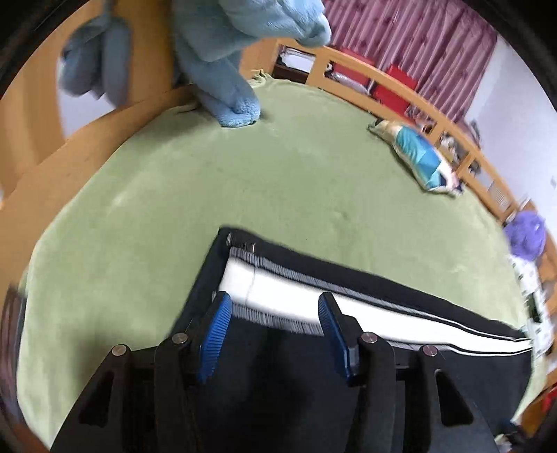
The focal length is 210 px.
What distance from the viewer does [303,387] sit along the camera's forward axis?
0.132m

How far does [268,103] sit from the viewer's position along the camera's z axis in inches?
21.08

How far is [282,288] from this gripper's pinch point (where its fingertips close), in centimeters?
3.9

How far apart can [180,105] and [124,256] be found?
364 mm

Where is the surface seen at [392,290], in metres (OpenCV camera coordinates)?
(0.124, 0.050, 0.198)

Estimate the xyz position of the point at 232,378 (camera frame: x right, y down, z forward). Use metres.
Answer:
(-0.029, 0.094, 0.125)

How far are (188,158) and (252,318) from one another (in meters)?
0.241

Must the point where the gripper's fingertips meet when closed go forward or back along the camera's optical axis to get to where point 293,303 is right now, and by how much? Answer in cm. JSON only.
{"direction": "forward", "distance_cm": 3.6}

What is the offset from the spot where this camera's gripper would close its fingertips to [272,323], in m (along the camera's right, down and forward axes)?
(-0.002, 0.026, 0.025)

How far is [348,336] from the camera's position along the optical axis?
79 mm

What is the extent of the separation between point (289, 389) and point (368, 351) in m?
0.093

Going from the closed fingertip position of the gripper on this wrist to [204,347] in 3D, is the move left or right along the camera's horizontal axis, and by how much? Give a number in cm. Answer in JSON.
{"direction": "left", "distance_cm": 2.7}

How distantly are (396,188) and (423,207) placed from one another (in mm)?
87

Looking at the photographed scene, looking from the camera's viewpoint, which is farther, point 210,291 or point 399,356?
point 210,291

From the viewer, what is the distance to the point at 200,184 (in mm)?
248

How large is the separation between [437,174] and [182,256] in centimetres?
67.9

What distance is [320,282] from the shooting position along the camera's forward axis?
18.0 cm

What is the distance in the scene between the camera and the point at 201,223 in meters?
0.214

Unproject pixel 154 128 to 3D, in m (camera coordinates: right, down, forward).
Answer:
(-0.207, -0.198, 0.288)

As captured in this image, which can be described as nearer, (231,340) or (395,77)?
(231,340)

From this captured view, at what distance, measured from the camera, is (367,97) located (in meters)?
0.743

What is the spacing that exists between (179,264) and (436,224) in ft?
1.721

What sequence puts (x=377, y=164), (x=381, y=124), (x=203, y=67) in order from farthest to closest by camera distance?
(x=381, y=124), (x=377, y=164), (x=203, y=67)

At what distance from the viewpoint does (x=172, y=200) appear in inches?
8.64

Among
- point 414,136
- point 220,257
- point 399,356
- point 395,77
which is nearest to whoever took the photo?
point 399,356

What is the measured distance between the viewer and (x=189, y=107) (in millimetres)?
351
